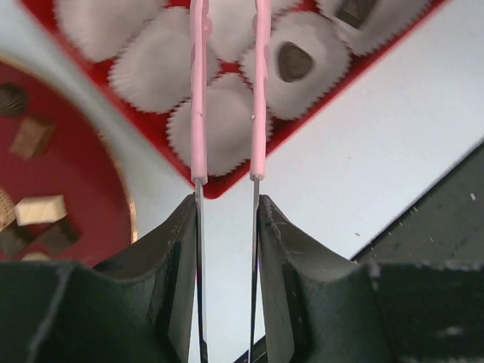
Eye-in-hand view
The gap from the gripper tips to the round red plate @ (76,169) is around 0.20 m.
The left/right displacement of the dark chocolate @ (359,2) relative to the tool tip is 0.10 m right.
